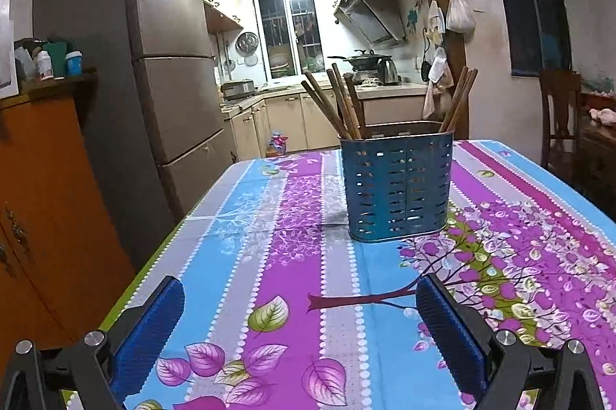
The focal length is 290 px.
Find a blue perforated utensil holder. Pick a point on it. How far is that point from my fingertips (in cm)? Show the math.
Where the fingertips would meet: at (297, 267), depth ≈ 13.1 cm
Blue perforated utensil holder: at (397, 174), depth ≈ 33.7 cm
Ahead = object depth - fingertip depth = 33.7 - 13.1 = 20.6 cm
Right of the fingertips ≈ 12.1 cm
Down from the fingertips ≈ -5.6 cm
Total distance = √(ahead² + right² + down²) = √(20.6² + 12.1² + (-5.6)²) = 24.5 cm
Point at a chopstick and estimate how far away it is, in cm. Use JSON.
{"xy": [470, 74], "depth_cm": 30.0}
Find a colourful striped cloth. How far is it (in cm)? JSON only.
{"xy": [300, 361], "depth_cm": 22.8}
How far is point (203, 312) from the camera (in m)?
0.299
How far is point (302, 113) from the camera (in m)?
3.058
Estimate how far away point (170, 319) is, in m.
0.094
